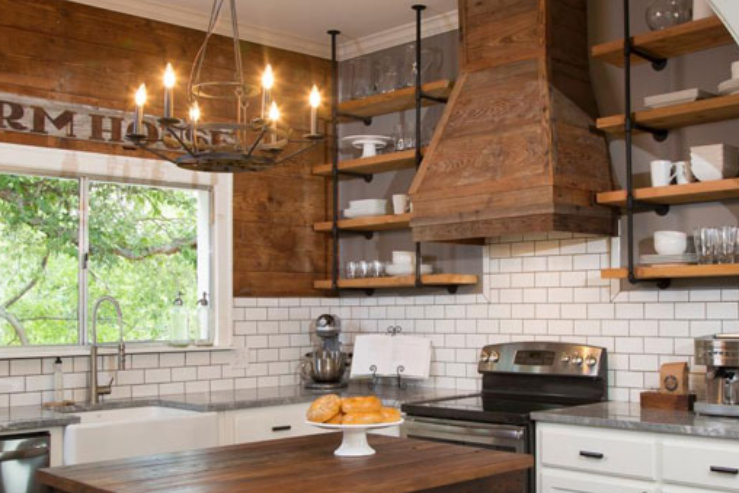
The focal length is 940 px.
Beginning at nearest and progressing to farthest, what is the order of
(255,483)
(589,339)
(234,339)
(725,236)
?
(255,483) → (725,236) → (589,339) → (234,339)

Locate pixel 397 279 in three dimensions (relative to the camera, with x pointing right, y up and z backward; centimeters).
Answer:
(16, -19, -525)

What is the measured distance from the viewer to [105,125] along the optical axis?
489cm

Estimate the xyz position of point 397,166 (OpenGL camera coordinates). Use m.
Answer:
(0.17, 0.46, -5.49)

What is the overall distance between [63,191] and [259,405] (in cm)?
145

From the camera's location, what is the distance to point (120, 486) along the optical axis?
242cm

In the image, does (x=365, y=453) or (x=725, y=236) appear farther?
(x=725, y=236)

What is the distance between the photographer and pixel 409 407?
14.6 ft

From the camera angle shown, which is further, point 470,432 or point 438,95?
point 438,95

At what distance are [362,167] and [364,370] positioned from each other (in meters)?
1.19

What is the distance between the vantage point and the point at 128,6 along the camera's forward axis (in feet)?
16.4

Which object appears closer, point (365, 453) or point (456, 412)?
point (365, 453)

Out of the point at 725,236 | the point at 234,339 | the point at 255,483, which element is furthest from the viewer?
the point at 234,339

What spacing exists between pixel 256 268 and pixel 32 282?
128cm

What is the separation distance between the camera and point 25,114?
4.60 meters

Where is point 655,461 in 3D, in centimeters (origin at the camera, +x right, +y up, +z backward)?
(110, -83, -352)

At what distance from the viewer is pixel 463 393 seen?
4.91 meters

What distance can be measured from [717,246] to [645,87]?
3.10 ft

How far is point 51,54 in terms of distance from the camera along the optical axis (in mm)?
4717

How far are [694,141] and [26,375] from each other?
3285 millimetres

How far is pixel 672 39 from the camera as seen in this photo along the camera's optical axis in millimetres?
4035

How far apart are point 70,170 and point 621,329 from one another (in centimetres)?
281

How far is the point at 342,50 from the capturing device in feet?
19.2
